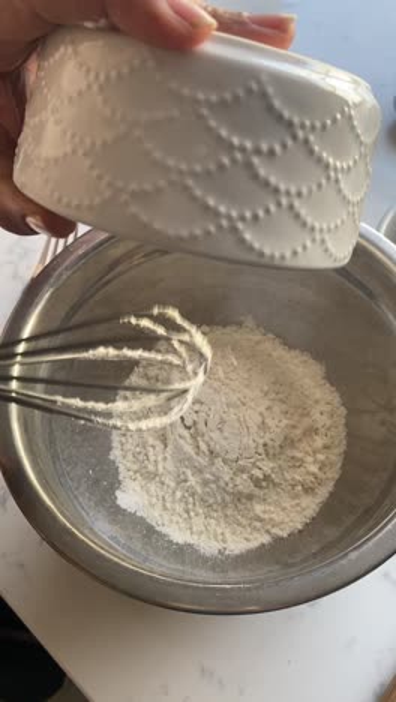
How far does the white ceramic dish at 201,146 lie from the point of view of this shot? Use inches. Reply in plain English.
From where the picture was taken, the white ceramic dish at 201,146 is about 12.9in away.

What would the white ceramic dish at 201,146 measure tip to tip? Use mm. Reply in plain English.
The overall length of the white ceramic dish at 201,146 works out to 100mm.

